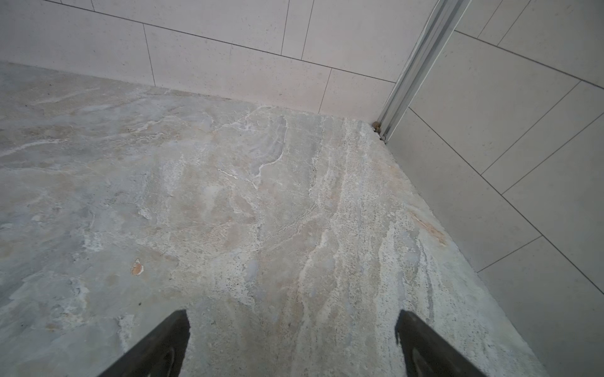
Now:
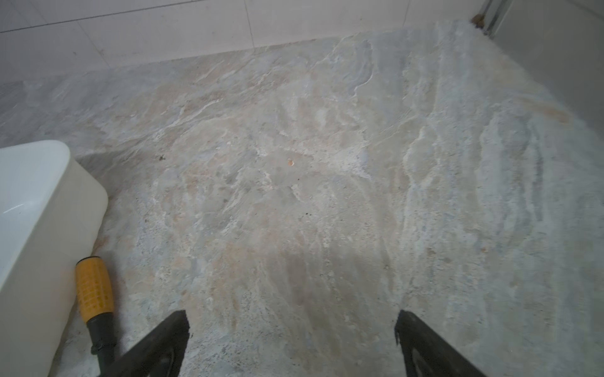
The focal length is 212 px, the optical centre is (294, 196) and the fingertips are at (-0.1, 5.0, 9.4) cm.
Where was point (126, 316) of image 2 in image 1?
out of view
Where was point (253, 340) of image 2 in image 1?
out of view
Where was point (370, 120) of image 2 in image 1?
[269, 212]
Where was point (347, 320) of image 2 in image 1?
out of view
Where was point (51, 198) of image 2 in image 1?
out of view
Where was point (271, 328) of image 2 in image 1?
out of view
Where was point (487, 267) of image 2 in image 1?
out of view
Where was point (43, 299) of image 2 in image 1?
out of view
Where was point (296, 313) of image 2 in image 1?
out of view
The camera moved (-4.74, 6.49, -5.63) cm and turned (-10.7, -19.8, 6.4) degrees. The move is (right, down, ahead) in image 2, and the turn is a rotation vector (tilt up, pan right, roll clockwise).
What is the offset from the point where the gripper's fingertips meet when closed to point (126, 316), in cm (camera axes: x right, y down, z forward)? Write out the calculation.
Match in image 1: out of view, so can't triangulate
Depth ~ 18.4 cm
Right of the camera ~ -14.6 cm
Down from the camera ~ 9.7 cm
From the fingertips = (right, down, depth) - fingertips = (-14.6, 9.7, 18.4) - (-0.1, 5.0, 9.4) = (-14.5, 4.7, 9.0) cm
Would the fingertips close on that exact spot? no
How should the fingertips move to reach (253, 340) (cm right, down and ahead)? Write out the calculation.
Match in image 1: out of view, so can't triangulate
Depth ~ 16.4 cm
Right of the camera ~ -3.1 cm
Down from the camera ~ 10.4 cm
From the fingertips = (right, down, depth) - fingertips = (-3.1, 10.4, 16.4) - (-0.1, 5.0, 9.4) = (-3.0, 5.4, 7.0) cm
Would the fingertips close on that exact spot? no
